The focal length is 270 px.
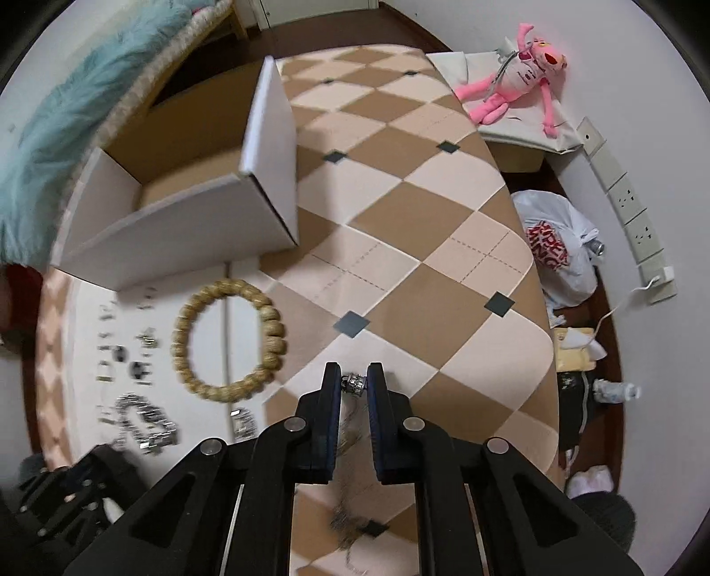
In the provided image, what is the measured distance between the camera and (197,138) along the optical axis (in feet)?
0.583

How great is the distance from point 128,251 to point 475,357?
0.214 meters

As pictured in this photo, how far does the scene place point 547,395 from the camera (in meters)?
0.121

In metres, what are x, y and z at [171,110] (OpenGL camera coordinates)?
(-0.144, 0.153, -0.141)

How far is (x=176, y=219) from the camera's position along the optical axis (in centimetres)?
11.1

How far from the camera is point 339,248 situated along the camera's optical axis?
157 mm

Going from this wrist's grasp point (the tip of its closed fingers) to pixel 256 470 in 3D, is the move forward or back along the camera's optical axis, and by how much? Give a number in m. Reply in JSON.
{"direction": "back", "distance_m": 0.076}

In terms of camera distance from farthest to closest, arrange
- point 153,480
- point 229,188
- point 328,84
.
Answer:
point 328,84 → point 153,480 → point 229,188

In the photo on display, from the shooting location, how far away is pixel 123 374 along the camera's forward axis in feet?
0.499

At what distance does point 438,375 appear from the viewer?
0.133 meters

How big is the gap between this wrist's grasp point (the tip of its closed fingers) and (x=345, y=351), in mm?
17

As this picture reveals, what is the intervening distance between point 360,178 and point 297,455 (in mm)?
162

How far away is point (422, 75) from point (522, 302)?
0.780 feet

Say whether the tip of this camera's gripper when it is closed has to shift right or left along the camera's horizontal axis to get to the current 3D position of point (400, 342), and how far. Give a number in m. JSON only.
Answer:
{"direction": "right", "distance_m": 0.024}

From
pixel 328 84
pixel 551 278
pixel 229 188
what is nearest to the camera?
pixel 229 188

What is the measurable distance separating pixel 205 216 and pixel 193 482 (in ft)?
0.369

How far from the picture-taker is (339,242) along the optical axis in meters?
0.157

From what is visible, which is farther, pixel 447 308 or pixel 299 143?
pixel 299 143

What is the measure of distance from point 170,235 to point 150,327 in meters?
0.081

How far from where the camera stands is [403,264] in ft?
0.492

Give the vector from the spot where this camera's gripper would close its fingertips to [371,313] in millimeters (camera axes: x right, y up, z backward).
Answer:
(9, 30, -16)

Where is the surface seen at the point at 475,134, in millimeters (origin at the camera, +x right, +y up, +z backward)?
(96, 132, -171)

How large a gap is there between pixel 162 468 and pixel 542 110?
0.926 m

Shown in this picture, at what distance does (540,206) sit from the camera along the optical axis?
1.605 feet

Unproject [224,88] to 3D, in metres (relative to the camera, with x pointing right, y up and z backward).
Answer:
(-0.093, 0.155, -0.137)

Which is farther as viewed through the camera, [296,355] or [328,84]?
[328,84]

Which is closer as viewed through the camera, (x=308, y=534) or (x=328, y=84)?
(x=308, y=534)
